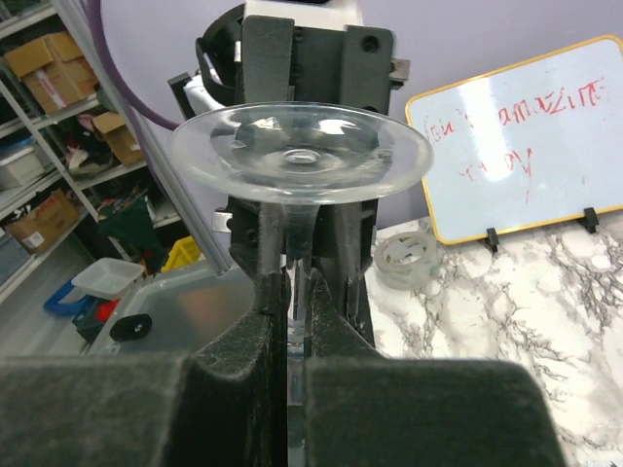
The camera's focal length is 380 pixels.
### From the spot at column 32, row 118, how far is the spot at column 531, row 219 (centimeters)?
~251.3 cm

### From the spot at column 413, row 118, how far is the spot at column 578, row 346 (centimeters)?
~44.5 cm

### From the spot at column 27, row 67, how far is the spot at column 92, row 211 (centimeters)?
~89.3 cm

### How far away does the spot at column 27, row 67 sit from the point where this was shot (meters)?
1.887 m or so.

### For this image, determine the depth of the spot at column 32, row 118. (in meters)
About 2.103 m.

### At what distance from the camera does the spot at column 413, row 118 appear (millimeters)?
The spot at column 413, row 118 sits about 695 mm away.

